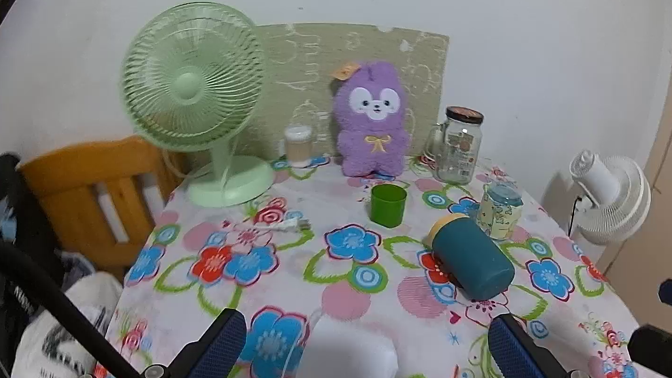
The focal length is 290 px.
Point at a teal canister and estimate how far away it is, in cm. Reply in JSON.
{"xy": [472, 256], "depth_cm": 31.2}
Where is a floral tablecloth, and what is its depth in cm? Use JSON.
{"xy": [288, 291], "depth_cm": 31.8}
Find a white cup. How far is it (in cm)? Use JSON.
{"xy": [352, 364], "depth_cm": 19.6}
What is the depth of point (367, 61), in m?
0.509
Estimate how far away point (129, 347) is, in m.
0.221
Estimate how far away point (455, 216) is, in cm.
35.7
